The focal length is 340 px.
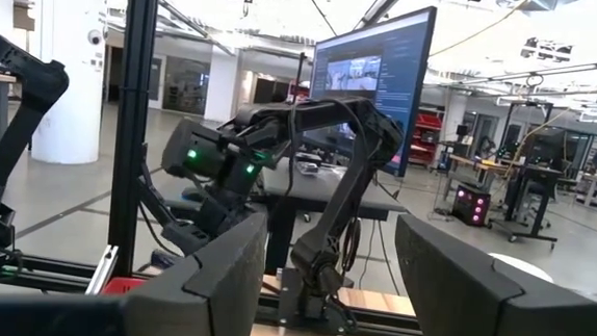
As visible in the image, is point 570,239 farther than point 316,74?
Yes

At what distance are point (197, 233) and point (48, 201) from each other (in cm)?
319.8

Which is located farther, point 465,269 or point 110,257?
point 110,257

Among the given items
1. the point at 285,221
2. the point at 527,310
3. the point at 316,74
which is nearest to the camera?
the point at 527,310

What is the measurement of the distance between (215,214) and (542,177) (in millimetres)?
4704

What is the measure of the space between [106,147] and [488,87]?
5712 mm

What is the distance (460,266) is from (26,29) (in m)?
6.20

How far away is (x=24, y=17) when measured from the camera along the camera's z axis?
4.59 m

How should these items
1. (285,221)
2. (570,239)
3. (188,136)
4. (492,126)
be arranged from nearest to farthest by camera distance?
(188,136) → (285,221) → (570,239) → (492,126)

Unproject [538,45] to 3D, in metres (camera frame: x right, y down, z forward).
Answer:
(3.387, -1.734, 4.739)

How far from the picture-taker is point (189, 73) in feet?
16.73

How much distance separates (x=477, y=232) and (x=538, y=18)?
2.97 metres

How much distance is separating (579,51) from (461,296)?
621.1 centimetres

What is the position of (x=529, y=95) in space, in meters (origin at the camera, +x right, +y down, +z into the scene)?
(3.423, -1.077, 4.962)

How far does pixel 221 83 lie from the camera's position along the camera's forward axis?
5.13 meters

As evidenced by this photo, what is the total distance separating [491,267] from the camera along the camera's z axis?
0.227ft

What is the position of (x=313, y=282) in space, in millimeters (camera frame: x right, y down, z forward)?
(28, 210, 620)

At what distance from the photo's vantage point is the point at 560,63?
479.7 cm

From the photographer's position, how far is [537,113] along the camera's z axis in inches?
193.74

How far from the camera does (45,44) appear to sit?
3.38 metres

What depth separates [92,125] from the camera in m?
3.88

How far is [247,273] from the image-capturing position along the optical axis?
0.08 meters

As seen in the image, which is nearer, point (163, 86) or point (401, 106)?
point (401, 106)
